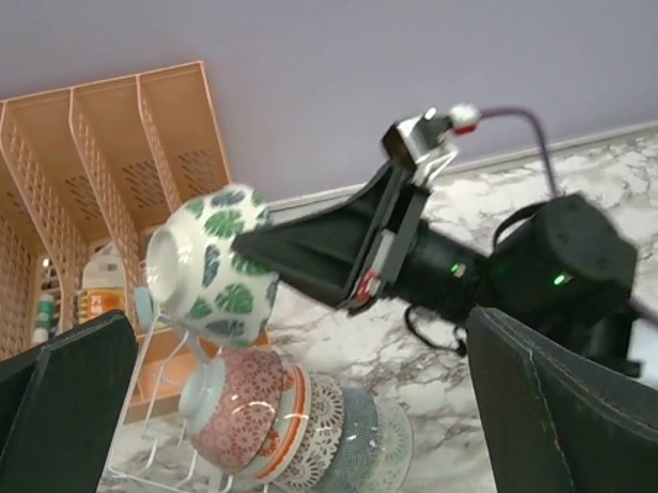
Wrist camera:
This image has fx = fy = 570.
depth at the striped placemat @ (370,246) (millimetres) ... not found
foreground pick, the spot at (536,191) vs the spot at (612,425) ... spot at (612,425)
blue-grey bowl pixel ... (359,447)
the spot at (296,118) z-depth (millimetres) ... 823
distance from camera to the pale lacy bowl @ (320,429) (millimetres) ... 502
